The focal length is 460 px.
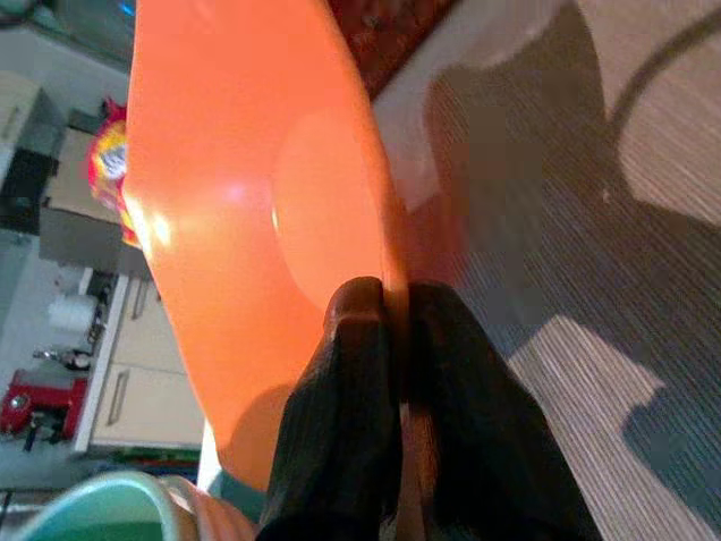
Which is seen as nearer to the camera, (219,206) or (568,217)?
(568,217)

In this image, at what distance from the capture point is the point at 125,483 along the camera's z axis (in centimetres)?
16.7

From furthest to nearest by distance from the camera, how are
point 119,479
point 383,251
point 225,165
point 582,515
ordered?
point 225,165, point 119,479, point 383,251, point 582,515

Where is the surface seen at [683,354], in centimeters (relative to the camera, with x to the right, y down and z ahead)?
(6.7, 1.7, 9.5)

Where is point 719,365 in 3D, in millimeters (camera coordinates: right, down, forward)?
(70, 19, 90)

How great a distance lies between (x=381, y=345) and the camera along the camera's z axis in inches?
2.79

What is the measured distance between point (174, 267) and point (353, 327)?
0.196 meters

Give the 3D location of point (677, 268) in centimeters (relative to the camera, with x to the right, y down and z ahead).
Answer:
(7.0, -0.1, 10.1)

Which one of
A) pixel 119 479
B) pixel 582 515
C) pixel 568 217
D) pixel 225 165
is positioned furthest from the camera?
pixel 225 165

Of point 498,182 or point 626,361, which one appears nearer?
point 626,361

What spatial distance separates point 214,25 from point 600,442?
0.173m

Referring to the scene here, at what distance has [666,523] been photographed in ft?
0.298

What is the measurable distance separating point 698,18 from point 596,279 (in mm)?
68

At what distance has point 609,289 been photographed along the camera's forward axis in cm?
11.3

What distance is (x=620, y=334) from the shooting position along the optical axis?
10.7 cm

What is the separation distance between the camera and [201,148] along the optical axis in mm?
216

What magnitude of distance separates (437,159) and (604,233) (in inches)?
3.12

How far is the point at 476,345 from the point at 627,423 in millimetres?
55

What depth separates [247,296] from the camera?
22.9 cm

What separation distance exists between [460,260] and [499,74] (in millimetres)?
71

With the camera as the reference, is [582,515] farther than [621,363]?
No

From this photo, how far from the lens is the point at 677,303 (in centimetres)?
9.9

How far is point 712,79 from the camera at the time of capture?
105 millimetres
